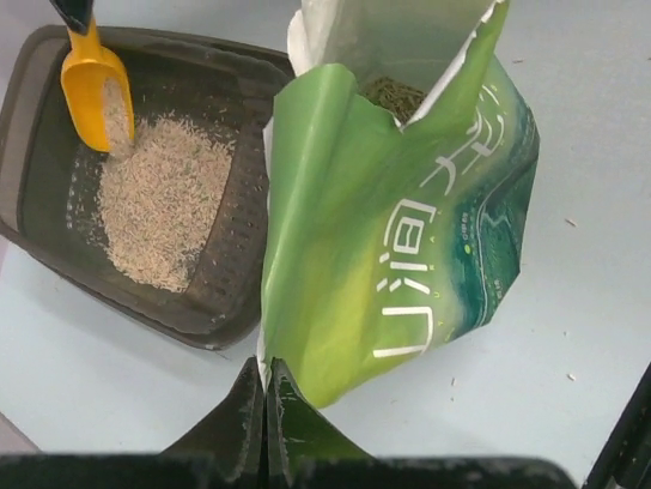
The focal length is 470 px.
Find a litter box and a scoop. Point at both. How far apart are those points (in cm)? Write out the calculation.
Litter box: at (174, 74), depth ≈ 46.5 cm
Scoop: at (91, 65), depth ≈ 39.9 cm
Difference in the image plane ≈ 6.1 cm
Depth difference = 46.5 - 39.9 = 6.6 cm
Straight-line distance = √(difference in the image plane² + depth difference²) = √(6.1² + 6.6²) = 9.0 cm
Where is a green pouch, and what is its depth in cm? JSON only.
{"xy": [396, 218], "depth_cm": 19.5}
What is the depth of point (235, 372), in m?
0.460
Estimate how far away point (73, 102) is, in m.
0.432
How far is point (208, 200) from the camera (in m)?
0.466
